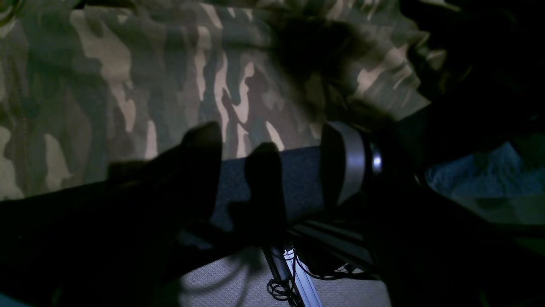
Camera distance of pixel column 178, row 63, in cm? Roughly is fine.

17

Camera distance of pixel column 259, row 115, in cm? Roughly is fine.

18

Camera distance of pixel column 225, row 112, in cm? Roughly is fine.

17

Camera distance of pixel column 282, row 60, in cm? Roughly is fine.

19

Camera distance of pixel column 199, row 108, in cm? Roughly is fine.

17

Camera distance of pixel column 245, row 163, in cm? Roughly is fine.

16

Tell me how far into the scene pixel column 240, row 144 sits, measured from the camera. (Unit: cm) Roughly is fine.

17

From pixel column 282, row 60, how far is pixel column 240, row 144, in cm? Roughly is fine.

8

